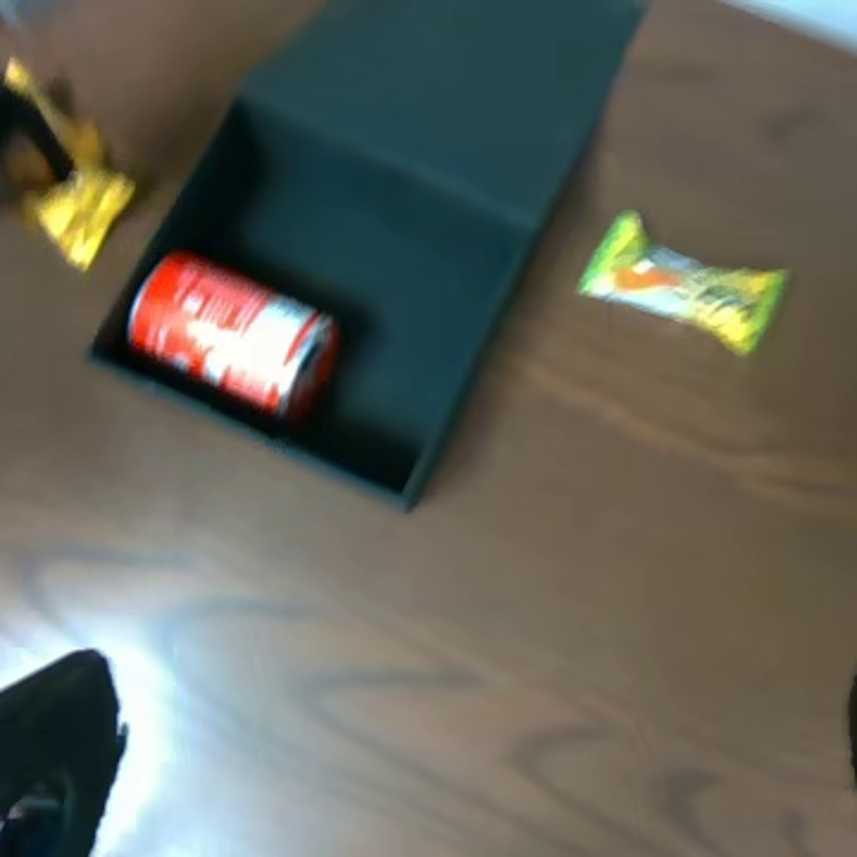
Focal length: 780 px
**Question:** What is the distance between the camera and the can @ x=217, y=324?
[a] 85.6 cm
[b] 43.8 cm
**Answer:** [b]

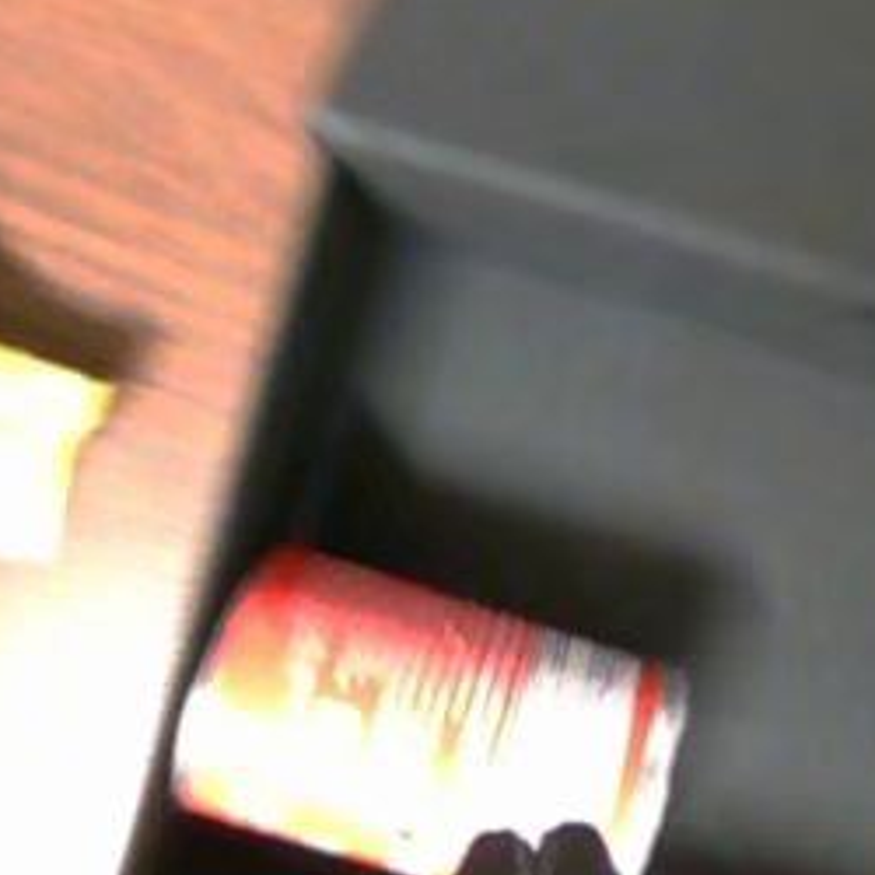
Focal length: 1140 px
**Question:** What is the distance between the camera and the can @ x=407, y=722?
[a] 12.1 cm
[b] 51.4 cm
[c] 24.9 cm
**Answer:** [c]

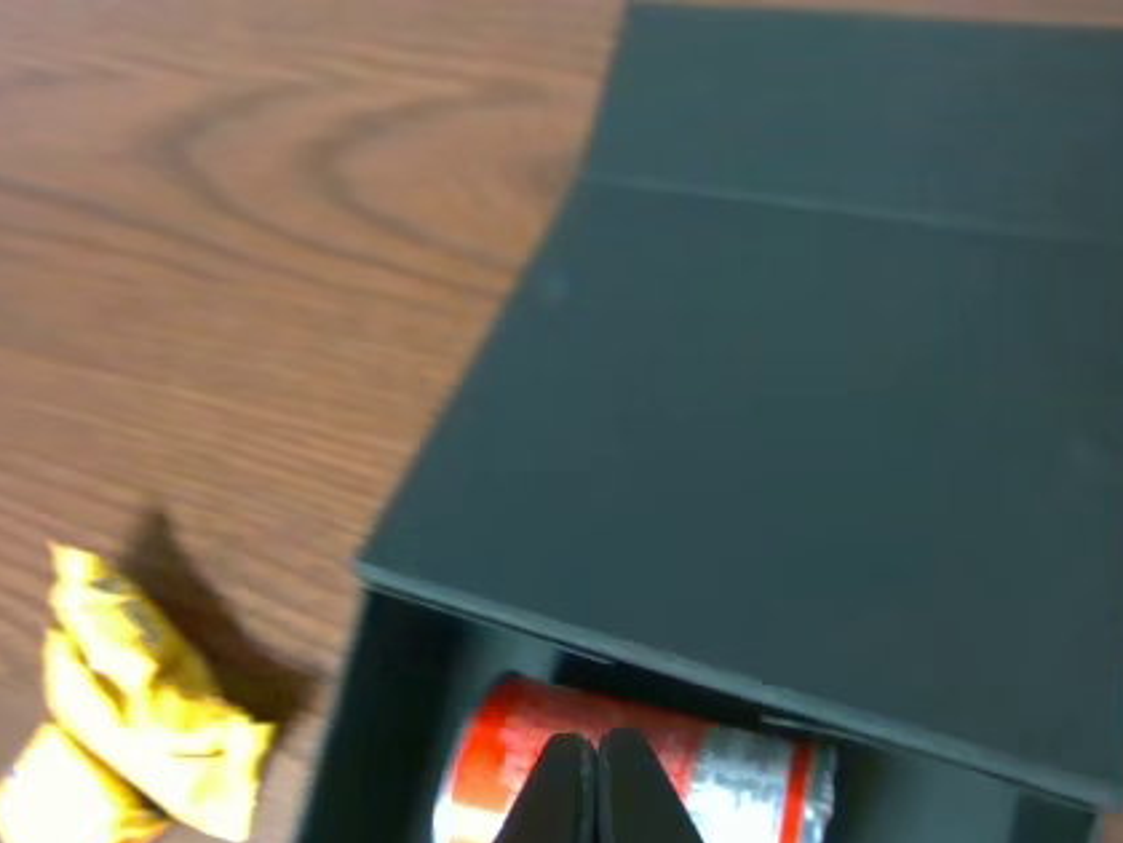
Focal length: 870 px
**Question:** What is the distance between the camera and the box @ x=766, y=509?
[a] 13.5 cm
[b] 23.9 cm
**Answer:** [b]

